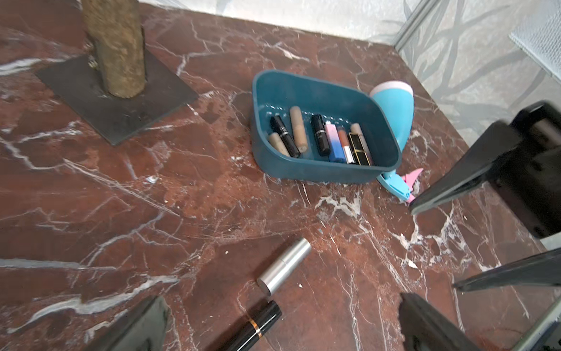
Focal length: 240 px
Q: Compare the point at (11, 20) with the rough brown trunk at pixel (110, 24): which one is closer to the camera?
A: The rough brown trunk at pixel (110, 24)
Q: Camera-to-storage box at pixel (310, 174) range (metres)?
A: 0.346 m
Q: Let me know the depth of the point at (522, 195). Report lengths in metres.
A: 0.181 m
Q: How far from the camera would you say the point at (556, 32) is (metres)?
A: 0.460 m
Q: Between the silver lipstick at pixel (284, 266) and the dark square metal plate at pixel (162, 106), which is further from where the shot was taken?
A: The dark square metal plate
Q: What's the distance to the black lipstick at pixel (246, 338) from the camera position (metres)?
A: 0.235 m
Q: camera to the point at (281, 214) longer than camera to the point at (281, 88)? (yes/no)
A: No
